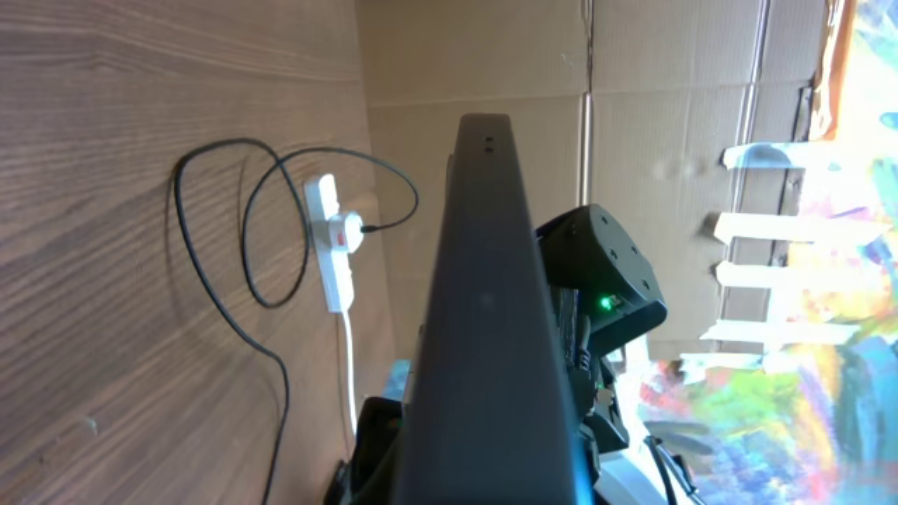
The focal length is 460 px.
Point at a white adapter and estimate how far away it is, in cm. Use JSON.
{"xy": [338, 236], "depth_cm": 63.3}
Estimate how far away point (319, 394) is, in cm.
64.8
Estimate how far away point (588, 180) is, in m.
0.933
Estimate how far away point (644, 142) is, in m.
0.900
